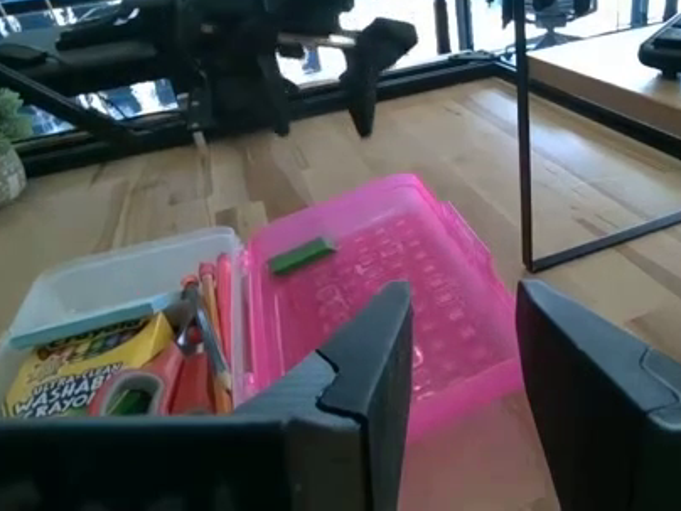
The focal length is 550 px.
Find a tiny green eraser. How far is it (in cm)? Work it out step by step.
Position in the image: (295, 258)
Opposite edges: (270, 270), (330, 243)
Size in the image = sqrt((330 - 270)**2 + (270 - 243)**2) = 66 px
Real size ~ 4.7 cm
Distance = focal length * real size / size in the image = 550 * 4.7 / 66 = 39.2 cm
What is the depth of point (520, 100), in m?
0.32
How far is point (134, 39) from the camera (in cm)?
104.3
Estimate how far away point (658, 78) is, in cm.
24.2
